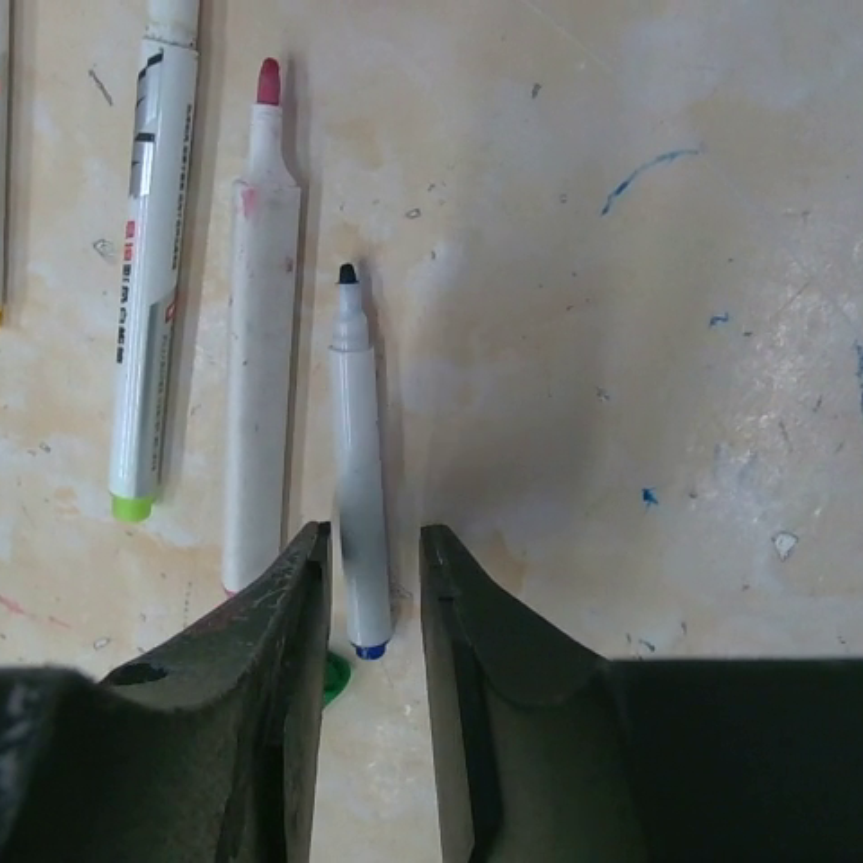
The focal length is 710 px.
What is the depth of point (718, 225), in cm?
11.6
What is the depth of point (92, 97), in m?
0.137
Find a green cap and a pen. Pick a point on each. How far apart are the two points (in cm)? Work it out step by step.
Green cap: pixel (132, 511), depth ≈ 16.1 cm
Pen: pixel (168, 67), depth ≈ 12.2 cm
Offset across the image ≈ 8.4 cm
Depth offset = 16.1 - 12.2 = 3.9 cm
Total distance = √(offset across the image² + depth offset²) = √(8.4² + 3.9²) = 9.3 cm
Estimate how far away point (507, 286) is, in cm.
12.8
